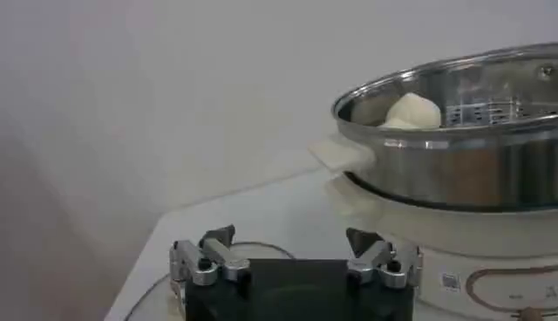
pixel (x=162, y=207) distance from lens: 29.4 in
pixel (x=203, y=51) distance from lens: 23.9 in
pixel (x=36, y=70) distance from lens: 23.9 in
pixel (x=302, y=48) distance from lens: 24.3 in
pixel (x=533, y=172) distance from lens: 7.8 in
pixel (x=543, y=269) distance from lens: 9.2 in
